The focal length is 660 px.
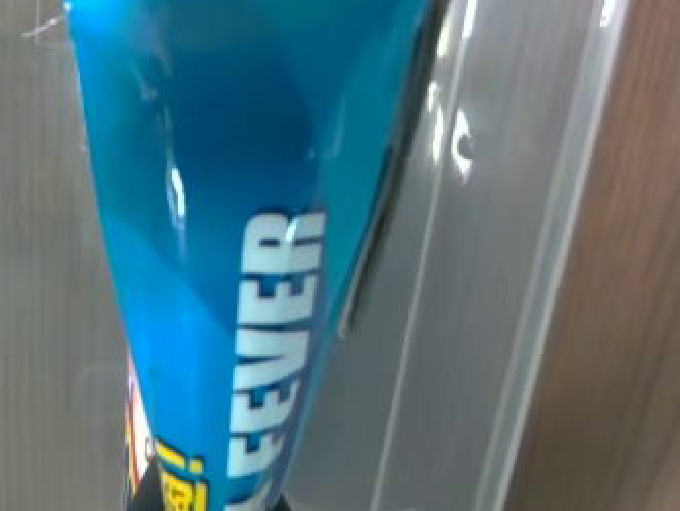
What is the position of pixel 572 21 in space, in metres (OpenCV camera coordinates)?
(0.076, -0.079, 0.241)

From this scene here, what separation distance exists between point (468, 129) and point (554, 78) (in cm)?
3.6

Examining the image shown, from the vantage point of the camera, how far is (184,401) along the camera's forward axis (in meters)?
0.058

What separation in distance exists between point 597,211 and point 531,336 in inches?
2.07

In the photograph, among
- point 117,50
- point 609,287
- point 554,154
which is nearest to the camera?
point 117,50

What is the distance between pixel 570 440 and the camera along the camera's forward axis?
300mm

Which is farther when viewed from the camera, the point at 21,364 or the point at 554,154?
the point at 554,154

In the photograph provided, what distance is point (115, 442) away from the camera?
207 mm

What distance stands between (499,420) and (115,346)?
0.160 m

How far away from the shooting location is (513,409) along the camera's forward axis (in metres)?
0.282

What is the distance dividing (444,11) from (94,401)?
0.541 feet

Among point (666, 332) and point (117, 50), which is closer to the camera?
point (117, 50)

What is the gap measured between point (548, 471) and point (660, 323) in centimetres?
7.6

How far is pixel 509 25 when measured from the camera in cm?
23.1

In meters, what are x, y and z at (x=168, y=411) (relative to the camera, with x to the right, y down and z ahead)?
(-0.016, 0.014, 0.059)

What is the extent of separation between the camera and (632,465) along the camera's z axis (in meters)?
0.319

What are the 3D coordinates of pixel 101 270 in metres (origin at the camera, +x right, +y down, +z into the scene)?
(-0.071, 0.005, 0.189)

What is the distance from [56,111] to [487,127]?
5.60 inches

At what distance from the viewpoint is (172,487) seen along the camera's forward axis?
61mm

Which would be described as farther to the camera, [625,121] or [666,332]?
[666,332]

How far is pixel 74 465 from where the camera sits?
0.664ft

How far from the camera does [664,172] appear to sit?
0.279m

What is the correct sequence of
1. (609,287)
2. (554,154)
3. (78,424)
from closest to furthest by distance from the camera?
(78,424) → (554,154) → (609,287)
